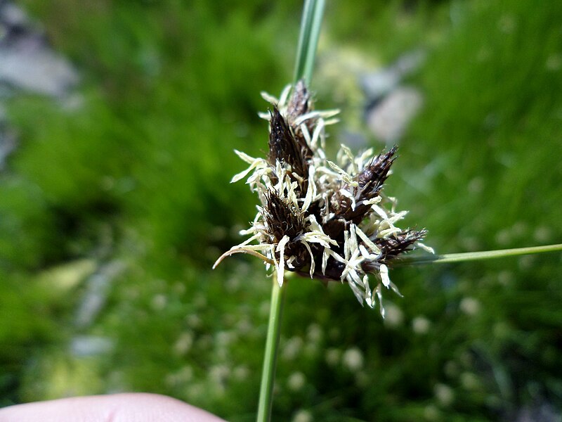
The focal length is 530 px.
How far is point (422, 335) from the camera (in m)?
0.428
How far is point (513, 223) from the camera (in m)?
0.452
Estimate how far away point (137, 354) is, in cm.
51.1
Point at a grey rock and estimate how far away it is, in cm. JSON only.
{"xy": [394, 114], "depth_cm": 68.6}
